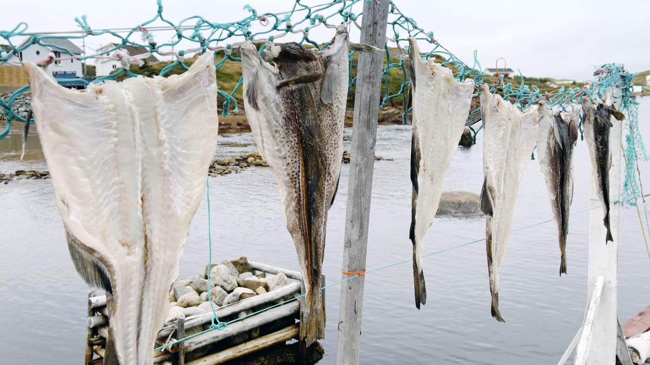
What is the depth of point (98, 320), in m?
9.238
